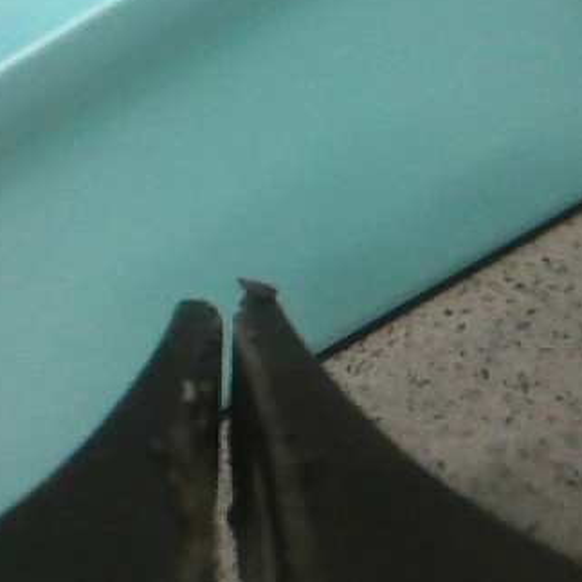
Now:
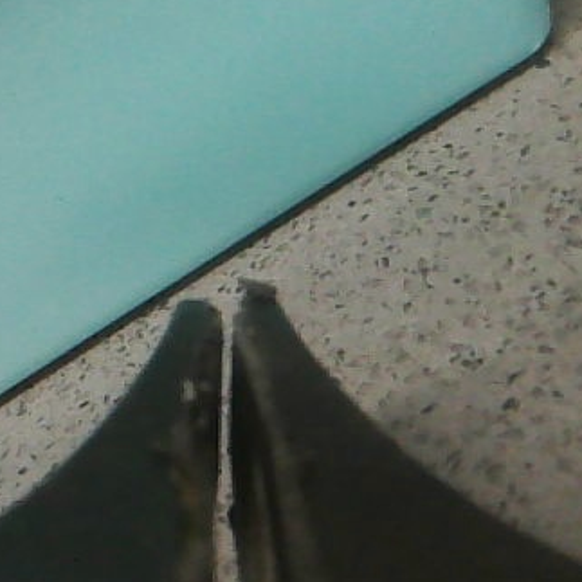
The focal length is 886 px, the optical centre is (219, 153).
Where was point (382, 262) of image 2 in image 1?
[482, 374]
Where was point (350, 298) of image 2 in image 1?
[449, 409]
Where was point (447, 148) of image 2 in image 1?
[545, 262]
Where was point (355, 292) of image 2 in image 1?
[455, 403]
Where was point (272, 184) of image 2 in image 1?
[371, 290]
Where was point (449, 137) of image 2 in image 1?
[546, 251]
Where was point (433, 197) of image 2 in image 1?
[532, 311]
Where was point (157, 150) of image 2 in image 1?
[264, 254]
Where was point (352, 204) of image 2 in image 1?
[448, 313]
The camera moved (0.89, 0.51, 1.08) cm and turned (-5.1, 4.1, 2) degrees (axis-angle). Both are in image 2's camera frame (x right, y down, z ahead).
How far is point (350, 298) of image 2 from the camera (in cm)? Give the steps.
Same point in image 1: (449, 409)
Lens distortion: small
Corrected for the turn = (449, 409) rotated by (5.1, -4.1, -2) degrees = (385, 315)
Shift in x = 385 - 350 = 35 px
Pixels from centre = 385 - 219 = 166 px
Depth = (focal length * move right - pixels from centre * move ahead) / shift = (886 * 0.89 - 166 * 1.08) / 35 = (788.54 - 179.28) / 35 = 609.26 / 35 = 17.4 cm
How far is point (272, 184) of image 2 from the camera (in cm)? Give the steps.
Same point in image 1: (371, 290)
Lens distortion: small
Corrected for the turn = (371, 290) rotated by (5.1, -4.1, -2) degrees = (308, 205)
Shift in x = 308 - 272 = 36 px
Pixels from centre = 308 - 219 = 89 px
Depth = (focal length * move right - pixels from centre * move ahead) / shift = (886 * 0.89 - 89 * 1.08) / 36 = (788.54 - 96.12) / 36 = 692.42 / 36 = 19.2 cm
